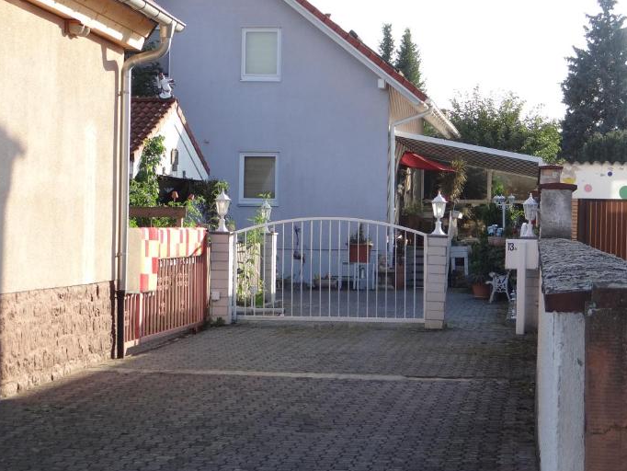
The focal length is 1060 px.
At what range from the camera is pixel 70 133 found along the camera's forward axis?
10.8 metres

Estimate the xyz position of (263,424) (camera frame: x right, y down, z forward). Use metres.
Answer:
(-0.40, 1.51, 8.51)

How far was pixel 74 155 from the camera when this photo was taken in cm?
1087

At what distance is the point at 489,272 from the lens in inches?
856

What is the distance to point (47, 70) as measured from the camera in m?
10.2

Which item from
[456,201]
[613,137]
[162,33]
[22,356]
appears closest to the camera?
[22,356]

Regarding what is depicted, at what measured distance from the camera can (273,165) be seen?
24986 millimetres

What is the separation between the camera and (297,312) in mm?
18353

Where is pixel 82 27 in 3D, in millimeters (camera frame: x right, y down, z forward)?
(-2284, -2058, 10593)

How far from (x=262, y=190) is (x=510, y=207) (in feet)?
19.1

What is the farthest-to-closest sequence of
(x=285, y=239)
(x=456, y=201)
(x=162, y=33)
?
(x=456, y=201), (x=285, y=239), (x=162, y=33)

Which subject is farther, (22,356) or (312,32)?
(312,32)

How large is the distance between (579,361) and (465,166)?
81.5ft

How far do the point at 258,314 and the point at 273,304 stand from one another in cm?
40

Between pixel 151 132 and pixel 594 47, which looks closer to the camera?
pixel 151 132

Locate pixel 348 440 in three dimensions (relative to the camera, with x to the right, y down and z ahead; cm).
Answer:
(27, 153, 795)

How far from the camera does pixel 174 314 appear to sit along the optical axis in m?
14.5

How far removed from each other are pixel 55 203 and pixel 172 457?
3.94 meters

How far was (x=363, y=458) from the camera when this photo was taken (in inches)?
289

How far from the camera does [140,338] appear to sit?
42.5 ft

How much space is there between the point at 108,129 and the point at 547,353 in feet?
25.0

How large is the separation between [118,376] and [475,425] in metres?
3.97

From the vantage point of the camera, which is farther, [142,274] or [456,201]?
[456,201]
